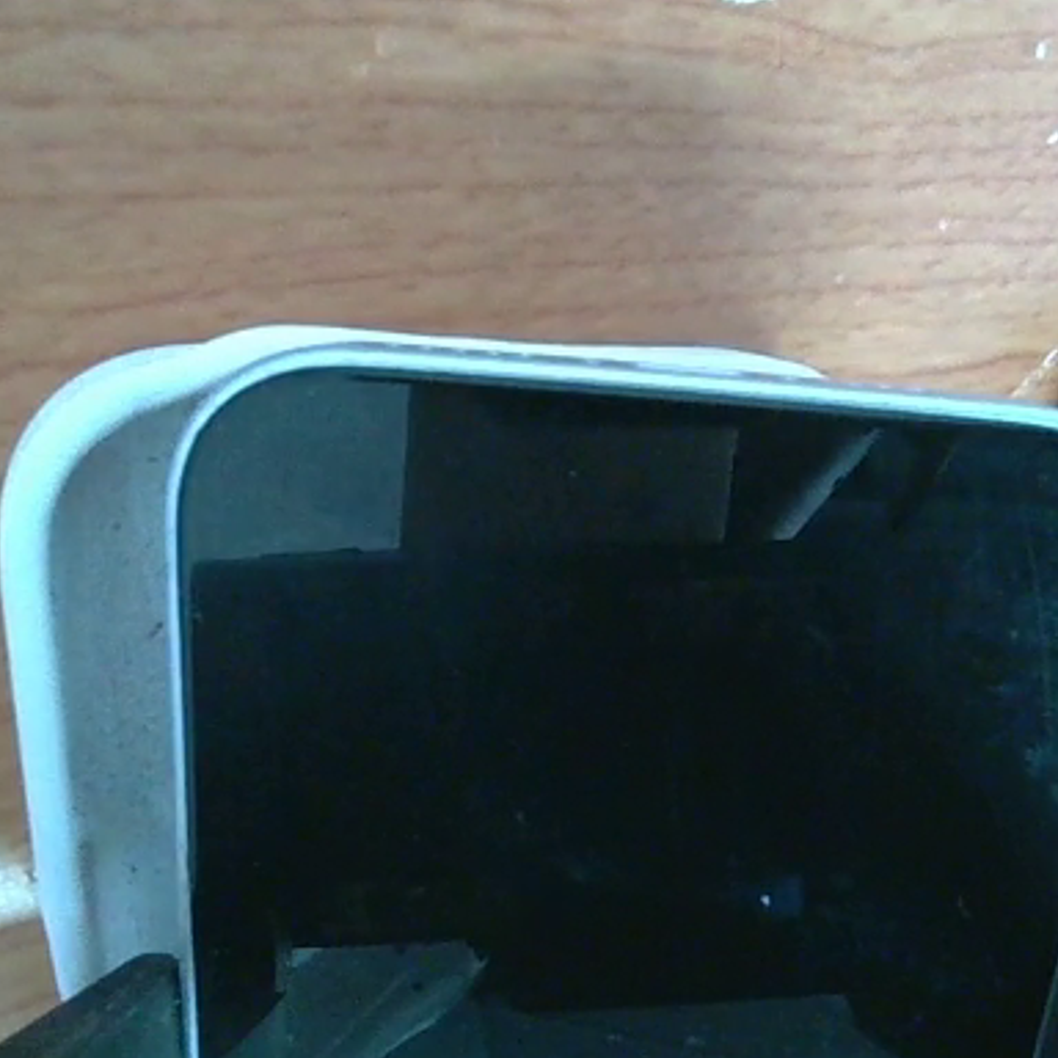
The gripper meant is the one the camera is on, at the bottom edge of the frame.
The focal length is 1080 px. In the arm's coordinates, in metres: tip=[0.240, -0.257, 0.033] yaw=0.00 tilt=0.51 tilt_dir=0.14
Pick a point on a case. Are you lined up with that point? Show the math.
Case: at (97, 651)
Where the gripper would land: (612, 1017)
Gap right in the image ≈ -0.035 m
Gap up in the image ≈ 0.034 m
Image right, in the arm's axes = (cos(yaw), sin(yaw)) = (cos(0.00), sin(0.00)) = (1.000, 0.000)
Image up, in the arm's axes = (-sin(yaw), cos(yaw)) = (0.000, 1.000)
Move = gap right · image right + gap up · image up = -0.035 · (1.000, 0.000) + 0.034 · (0.000, 1.000) = (-0.035, 0.034) m
Goal = tip + move = (0.240, -0.257) + (-0.035, 0.034) = (0.205, -0.223) m
Length of the move = √((-0.035)² + 0.034²) = 0.049 m
Lined up (within 0.02 m)? 0.049 ≥ 0.02, so no
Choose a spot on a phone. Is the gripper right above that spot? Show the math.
Phone: at (662, 789)
Where the gripper would land: (612, 1017)
Gap right in the image ≈ 0.002 m
Gap up in the image ≈ 0.024 m
Image right, in the arm's axes = (cos(yaw), sin(yaw)) = (cos(0.00), sin(0.00)) = (1.000, 0.000)
Image up, in the arm's axes = (-sin(yaw), cos(yaw)) = (0.000, 1.000)
Move = gap right · image right + gap up · image up = 0.002 · (1.000, 0.000) + 0.024 · (0.000, 1.000) = (0.002, 0.024) m
Goal = tip + move = (0.240, -0.257) + (0.002, 0.024) = (0.242, -0.233) m
Length of the move = √(0.002² + 0.024²) = 0.024 m
Lined up (within 0.02 m)? 0.024 ≥ 0.02, so no
